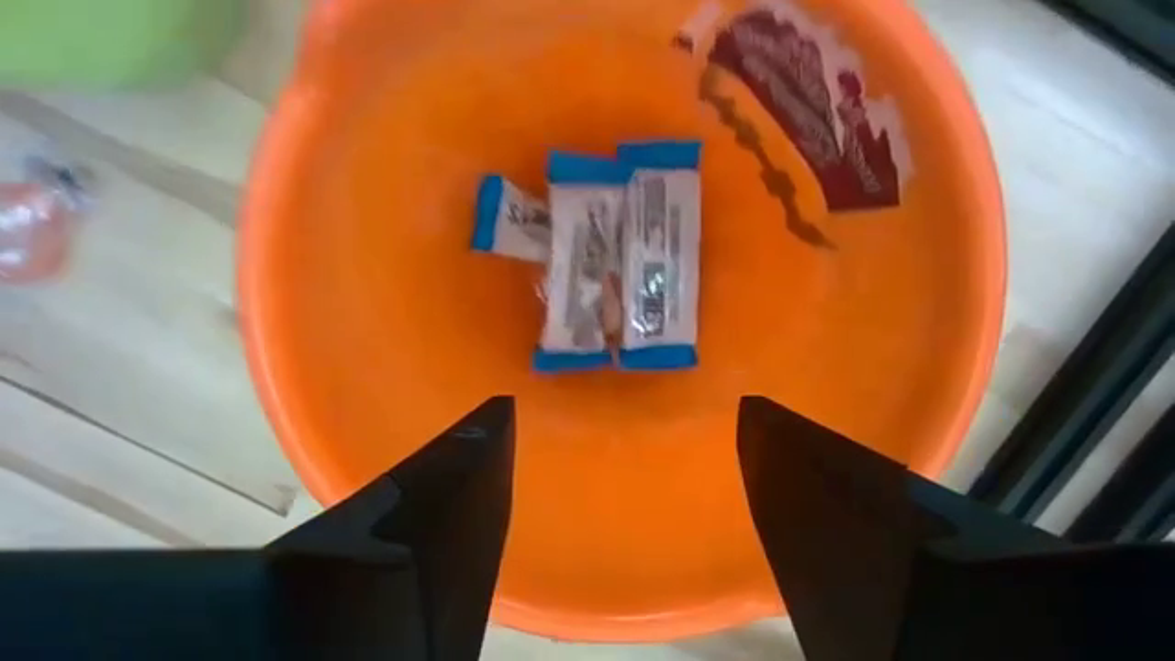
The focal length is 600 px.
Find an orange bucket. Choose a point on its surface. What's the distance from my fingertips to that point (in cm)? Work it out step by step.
Where the fingertips would meet: at (642, 431), depth ≈ 10.9 cm
Orange bucket: at (447, 89), depth ≈ 15.8 cm
Ahead = object depth - fingertip depth = 15.8 - 10.9 = 4.9 cm
Right of the fingertips ≈ -4.7 cm
Down from the fingertips ≈ -8.2 cm
Straight-line distance = sqrt(ahead^2 + right^2 + down^2) = sqrt(4.9^2 + (-4.7)^2 + (-8.2)^2) = 10.6 cm
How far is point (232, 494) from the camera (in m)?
0.292
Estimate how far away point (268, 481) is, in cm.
29.0
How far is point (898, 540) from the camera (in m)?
0.065
